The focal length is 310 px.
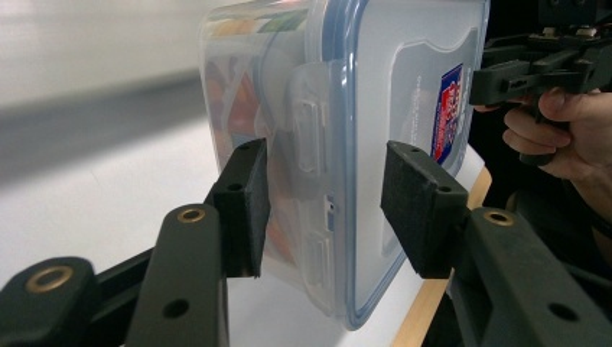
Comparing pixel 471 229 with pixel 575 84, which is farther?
pixel 575 84

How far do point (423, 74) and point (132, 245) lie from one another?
190 millimetres

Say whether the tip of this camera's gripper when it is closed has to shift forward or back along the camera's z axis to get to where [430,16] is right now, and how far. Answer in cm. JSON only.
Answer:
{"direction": "forward", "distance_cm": 4.7}

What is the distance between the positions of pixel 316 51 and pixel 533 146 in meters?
0.26

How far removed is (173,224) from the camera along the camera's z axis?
71 mm

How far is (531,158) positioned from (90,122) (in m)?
0.35

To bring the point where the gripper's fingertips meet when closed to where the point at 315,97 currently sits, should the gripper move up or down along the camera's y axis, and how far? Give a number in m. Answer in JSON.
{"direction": "up", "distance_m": 0.026}

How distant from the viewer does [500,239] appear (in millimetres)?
66

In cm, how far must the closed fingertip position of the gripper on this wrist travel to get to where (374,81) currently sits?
4.0

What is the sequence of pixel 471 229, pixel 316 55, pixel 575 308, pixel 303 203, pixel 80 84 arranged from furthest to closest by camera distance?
pixel 80 84 > pixel 303 203 > pixel 316 55 > pixel 471 229 > pixel 575 308

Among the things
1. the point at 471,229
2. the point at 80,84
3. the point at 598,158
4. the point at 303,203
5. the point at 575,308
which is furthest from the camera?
the point at 598,158

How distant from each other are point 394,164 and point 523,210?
382mm

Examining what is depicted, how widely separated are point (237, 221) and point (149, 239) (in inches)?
5.25

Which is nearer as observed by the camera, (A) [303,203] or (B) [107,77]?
(A) [303,203]

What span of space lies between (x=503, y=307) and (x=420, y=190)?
0.119 feet

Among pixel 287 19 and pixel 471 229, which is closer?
pixel 471 229

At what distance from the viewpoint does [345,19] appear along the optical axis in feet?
0.29

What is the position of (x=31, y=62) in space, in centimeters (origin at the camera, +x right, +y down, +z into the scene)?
(-17.3, -7.0, 19.6)

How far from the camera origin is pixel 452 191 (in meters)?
0.08

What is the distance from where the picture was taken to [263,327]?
0.19 m

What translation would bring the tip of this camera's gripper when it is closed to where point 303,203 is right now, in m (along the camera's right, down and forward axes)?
(-0.011, 0.009, 0.009)

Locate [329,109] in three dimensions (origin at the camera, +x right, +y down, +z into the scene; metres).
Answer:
(0.007, -0.020, 0.096)

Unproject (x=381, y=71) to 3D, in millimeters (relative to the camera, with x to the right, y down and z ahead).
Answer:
(29, -39, 121)

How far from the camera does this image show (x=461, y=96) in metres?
0.22

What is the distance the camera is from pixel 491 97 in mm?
203

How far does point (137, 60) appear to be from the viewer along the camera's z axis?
23.9 centimetres

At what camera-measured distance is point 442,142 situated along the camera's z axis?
8.49 inches
